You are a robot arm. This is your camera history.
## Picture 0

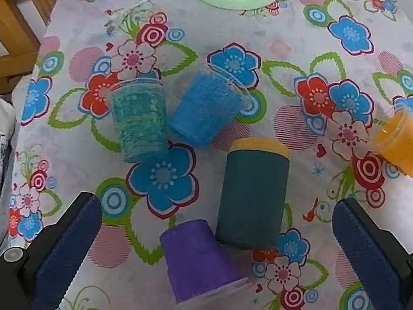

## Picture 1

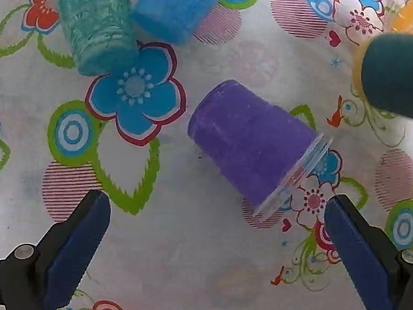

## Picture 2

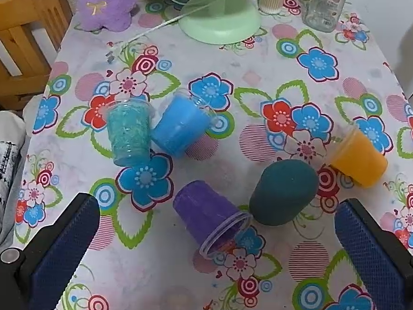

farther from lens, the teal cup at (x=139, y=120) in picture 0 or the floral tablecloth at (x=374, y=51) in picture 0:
the floral tablecloth
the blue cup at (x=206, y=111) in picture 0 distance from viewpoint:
12 inches
